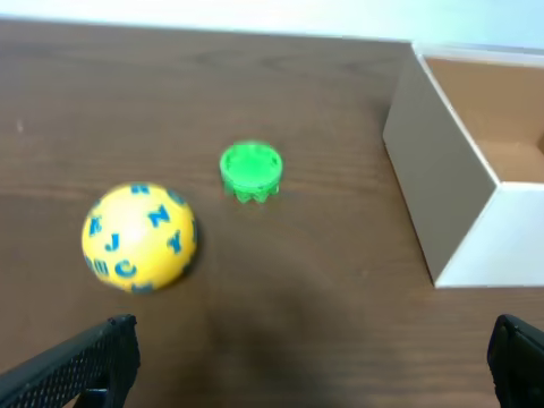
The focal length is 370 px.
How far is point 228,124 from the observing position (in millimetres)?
391

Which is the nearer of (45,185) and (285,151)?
(45,185)

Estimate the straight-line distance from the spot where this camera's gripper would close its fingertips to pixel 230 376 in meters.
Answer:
0.141

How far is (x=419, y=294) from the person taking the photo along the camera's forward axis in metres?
0.256

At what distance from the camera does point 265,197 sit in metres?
0.315

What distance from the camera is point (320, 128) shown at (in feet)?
1.290

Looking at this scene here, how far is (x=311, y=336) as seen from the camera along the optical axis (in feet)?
0.764

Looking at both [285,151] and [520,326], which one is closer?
[520,326]

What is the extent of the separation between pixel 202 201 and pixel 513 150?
33.2 cm

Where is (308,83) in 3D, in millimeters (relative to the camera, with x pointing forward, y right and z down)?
(462, 47, -152)

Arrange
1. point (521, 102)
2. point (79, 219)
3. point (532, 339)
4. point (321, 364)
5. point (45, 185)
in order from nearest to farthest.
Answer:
point (532, 339) → point (321, 364) → point (79, 219) → point (45, 185) → point (521, 102)

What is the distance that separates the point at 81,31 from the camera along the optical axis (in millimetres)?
526

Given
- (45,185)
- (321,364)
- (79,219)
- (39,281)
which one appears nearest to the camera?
(321,364)

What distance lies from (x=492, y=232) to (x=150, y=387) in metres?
0.220

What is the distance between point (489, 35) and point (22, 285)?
0.708 m

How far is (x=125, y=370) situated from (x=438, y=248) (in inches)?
8.81

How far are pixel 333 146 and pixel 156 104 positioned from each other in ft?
0.642

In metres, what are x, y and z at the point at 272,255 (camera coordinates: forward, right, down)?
(0.276, 0.001, 0.038)

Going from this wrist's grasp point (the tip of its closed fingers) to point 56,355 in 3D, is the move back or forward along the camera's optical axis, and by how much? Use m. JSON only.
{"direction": "back", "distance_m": 0.020}

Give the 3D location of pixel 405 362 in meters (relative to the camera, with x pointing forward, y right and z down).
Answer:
(0.222, 0.083, 0.099)

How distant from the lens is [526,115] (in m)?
0.356

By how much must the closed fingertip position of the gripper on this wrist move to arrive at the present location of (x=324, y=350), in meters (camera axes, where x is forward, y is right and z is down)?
(0.132, 0.024, 0.057)

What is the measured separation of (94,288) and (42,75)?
1.007ft

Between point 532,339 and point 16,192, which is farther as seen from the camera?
point 16,192

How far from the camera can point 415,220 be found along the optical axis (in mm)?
298

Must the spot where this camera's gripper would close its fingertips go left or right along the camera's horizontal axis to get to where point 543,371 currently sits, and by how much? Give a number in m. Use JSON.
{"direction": "right", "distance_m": 0.048}

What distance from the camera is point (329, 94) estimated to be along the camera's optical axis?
1.460 feet
